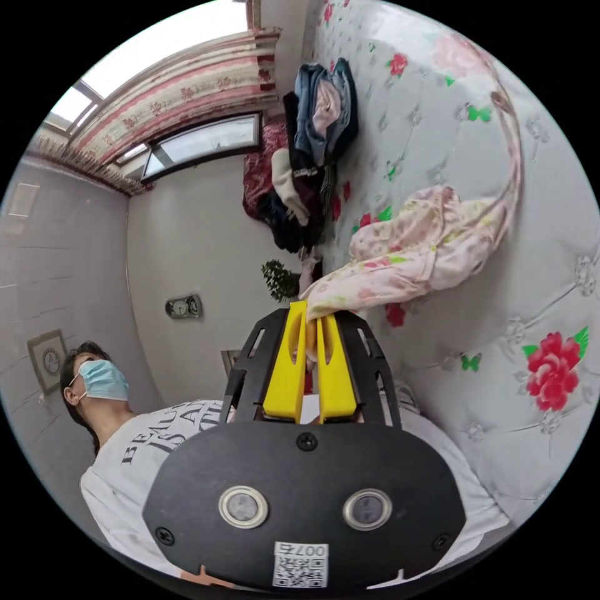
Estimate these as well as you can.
(1) distance camera the point at x=328, y=189
Answer in feet. Just the number.
Solution: 2.1
(2) Let me know the depth of the point at x=176, y=325. Answer in feet. Just the number.
Solution: 5.8
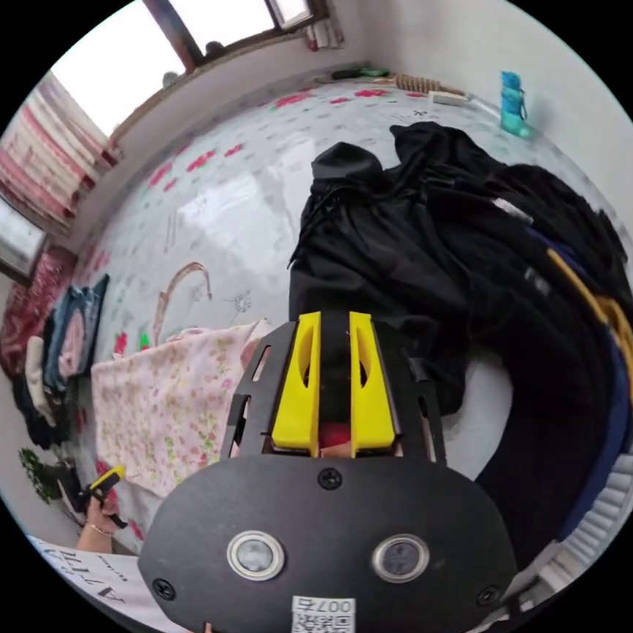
(3) distance camera the point at x=190, y=409
Answer in feet. Just the number.
Solution: 0.8
(4) Let me know the depth of the point at x=420, y=325. Answer in feet. Just the number.
Solution: 0.6
